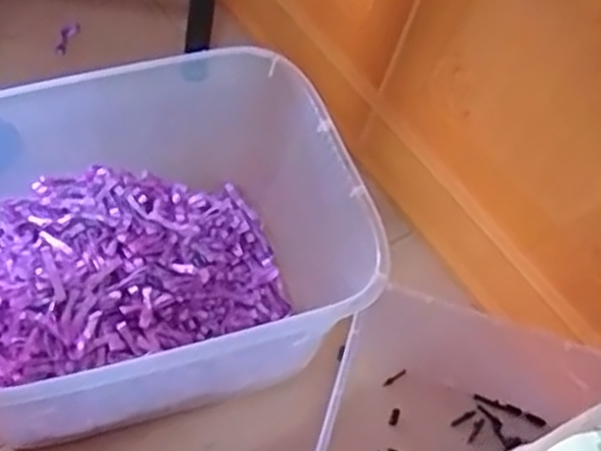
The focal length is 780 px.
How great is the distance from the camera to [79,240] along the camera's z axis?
0.915m

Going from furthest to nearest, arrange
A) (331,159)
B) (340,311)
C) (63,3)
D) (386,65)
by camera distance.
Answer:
1. (63,3)
2. (386,65)
3. (331,159)
4. (340,311)

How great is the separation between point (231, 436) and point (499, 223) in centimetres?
39.7

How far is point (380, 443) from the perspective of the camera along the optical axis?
0.941m

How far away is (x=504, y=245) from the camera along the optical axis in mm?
973

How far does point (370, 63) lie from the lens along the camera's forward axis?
3.431 ft

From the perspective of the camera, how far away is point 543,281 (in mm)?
949

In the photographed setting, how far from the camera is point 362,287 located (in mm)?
774

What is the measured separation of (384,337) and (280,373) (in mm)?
157

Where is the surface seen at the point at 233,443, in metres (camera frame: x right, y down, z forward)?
(-0.079, 0.256, 0.904)

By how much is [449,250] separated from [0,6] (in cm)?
78.3

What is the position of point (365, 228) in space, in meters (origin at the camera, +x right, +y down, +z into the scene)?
(0.062, 0.005, 0.823)

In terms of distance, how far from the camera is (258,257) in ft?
3.365

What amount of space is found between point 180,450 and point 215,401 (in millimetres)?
72

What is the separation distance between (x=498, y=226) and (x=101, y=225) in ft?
1.523

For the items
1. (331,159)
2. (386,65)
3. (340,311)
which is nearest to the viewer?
(340,311)

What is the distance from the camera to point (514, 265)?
0.972 meters

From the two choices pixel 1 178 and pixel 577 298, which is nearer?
pixel 577 298

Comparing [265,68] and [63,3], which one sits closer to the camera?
[265,68]

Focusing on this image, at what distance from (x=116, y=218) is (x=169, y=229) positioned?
67mm

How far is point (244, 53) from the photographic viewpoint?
905mm

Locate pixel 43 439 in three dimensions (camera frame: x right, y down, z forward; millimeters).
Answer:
(-290, 242, 836)
